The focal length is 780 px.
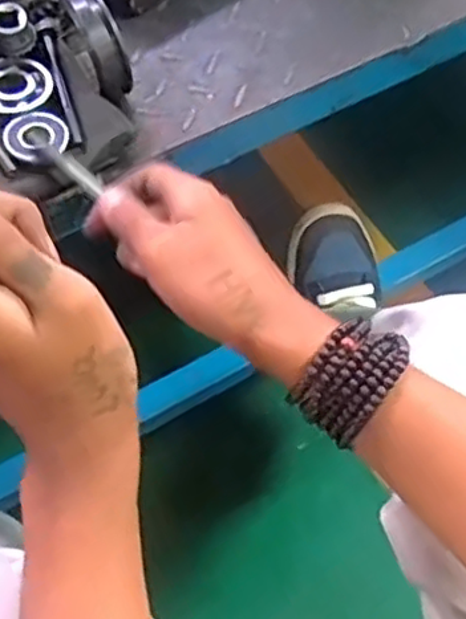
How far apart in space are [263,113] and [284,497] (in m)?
0.74

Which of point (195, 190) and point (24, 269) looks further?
point (195, 190)

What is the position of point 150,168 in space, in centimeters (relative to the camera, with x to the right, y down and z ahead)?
(-4.9, -8.3, 45.7)

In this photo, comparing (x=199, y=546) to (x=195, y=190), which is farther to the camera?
(x=199, y=546)

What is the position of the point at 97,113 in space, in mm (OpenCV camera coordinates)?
(-88, -127, 500)

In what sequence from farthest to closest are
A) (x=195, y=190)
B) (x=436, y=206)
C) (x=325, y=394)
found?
1. (x=436, y=206)
2. (x=195, y=190)
3. (x=325, y=394)

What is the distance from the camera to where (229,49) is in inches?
21.77

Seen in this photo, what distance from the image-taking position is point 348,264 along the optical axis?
34.27 inches

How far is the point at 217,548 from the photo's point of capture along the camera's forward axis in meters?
1.13

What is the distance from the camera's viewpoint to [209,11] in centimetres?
57.7

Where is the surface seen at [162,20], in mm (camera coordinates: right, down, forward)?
(-53, -217, 573)

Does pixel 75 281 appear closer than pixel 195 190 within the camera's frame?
Yes

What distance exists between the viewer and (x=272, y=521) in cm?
114.6

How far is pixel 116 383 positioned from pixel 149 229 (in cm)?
10.8

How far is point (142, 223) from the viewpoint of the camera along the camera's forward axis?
0.42m

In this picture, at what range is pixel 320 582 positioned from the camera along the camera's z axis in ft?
3.67

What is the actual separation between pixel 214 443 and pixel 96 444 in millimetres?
840

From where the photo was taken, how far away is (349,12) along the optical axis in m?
0.57

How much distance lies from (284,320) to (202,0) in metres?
0.31

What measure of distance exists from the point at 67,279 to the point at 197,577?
0.89 meters

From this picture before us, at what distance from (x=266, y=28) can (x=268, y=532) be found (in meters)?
0.78

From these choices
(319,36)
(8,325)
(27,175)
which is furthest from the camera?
(319,36)

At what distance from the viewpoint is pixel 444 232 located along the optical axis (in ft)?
4.30
